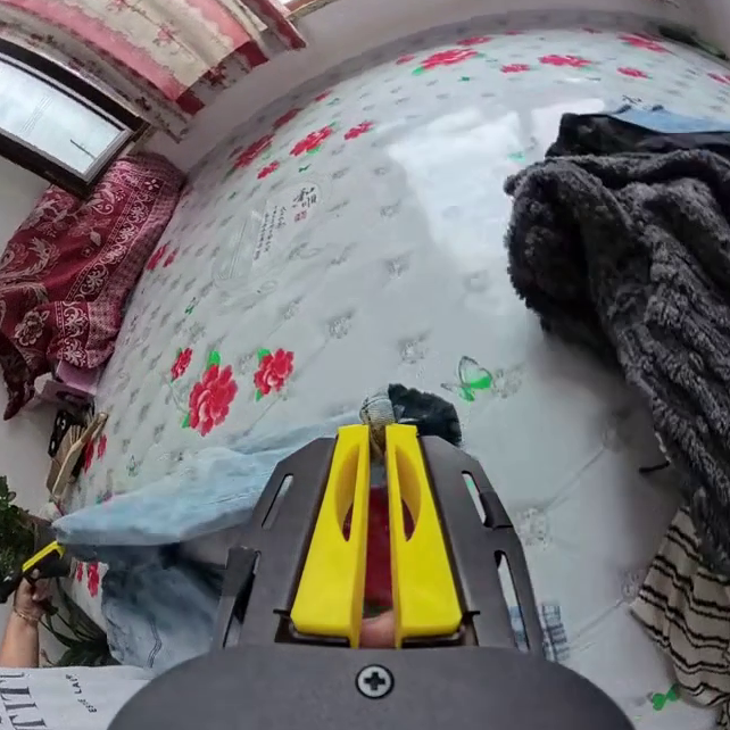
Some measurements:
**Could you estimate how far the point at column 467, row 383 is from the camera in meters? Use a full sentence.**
The point at column 467, row 383 is at a depth of 0.314 m.

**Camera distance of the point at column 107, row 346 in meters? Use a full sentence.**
From the lens, the point at column 107, row 346 is about 0.976 m away.

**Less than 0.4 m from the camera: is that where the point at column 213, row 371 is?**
nope

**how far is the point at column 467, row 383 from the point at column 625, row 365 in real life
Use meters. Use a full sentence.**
The point at column 625, row 365 and the point at column 467, row 383 sit about 0.157 m from each other.

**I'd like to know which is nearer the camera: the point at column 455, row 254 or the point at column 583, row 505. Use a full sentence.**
In this photo, of the point at column 455, row 254 and the point at column 583, row 505, the one closer to the camera is the point at column 583, row 505.

